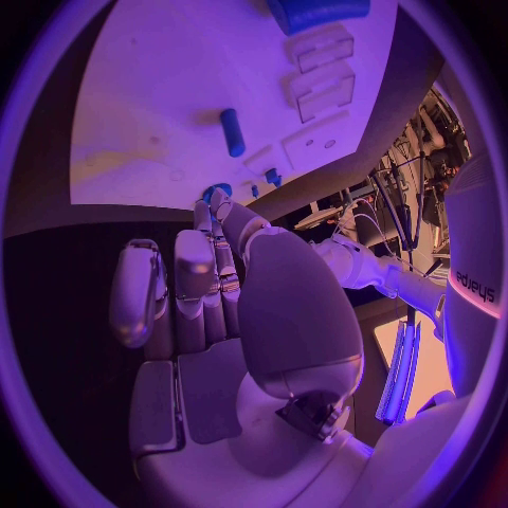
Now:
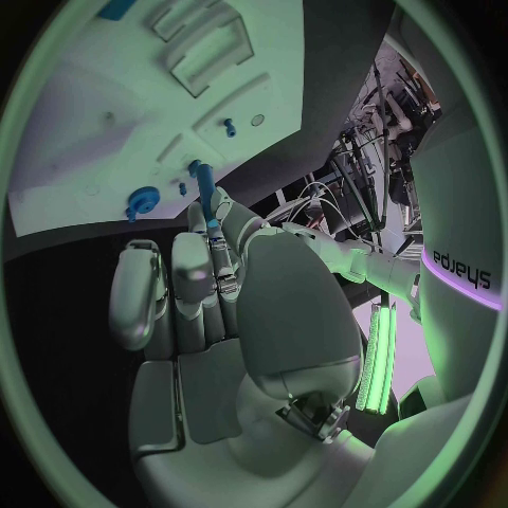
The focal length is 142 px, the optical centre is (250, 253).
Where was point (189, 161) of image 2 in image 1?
[269, 168]
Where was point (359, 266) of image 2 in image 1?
[392, 281]
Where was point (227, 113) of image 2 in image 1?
[311, 136]
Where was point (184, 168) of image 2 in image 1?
[262, 174]
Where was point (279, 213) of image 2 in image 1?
[312, 220]
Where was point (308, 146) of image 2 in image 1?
[356, 165]
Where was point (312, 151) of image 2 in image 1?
[358, 169]
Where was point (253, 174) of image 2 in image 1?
[307, 184]
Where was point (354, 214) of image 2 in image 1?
[387, 229]
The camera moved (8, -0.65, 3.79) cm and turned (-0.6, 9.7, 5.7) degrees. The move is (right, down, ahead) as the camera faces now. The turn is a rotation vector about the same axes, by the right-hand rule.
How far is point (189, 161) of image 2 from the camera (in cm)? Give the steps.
Match in image 1: (269, 168)
Lens distortion: too large to triangulate
Depth by eye ≈ 20.8 cm
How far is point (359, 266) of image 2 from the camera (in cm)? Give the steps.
Match in image 1: (392, 281)
Lens distortion: too large to triangulate
Depth by eye ≈ 37.4 cm
